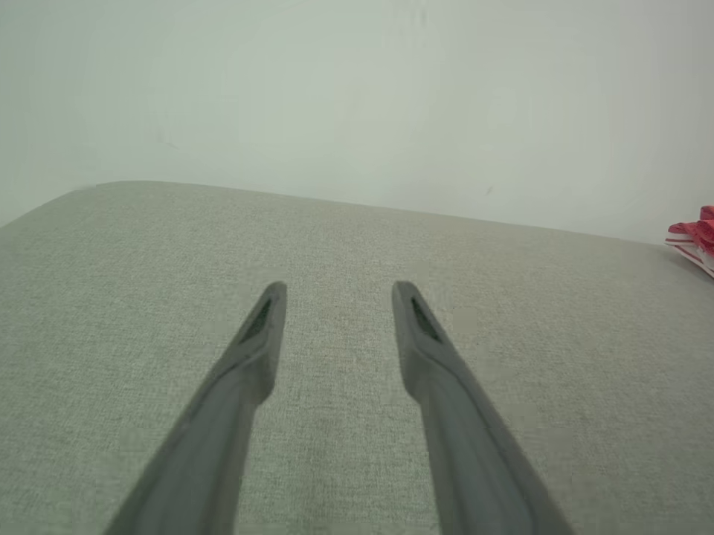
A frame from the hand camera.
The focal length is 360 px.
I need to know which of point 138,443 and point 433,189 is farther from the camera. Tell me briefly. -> I'd go with point 433,189.
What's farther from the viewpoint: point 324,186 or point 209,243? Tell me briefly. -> Point 324,186 is the more distant one.
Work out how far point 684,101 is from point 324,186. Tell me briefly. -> Close to 586 millimeters.
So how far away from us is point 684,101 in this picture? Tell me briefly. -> It's about 582 millimeters away.
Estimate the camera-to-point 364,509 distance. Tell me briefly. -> 152 millimeters.
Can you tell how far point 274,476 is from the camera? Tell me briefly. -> Roughly 158 millimeters.
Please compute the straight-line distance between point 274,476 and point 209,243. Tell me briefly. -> roughly 209 millimeters
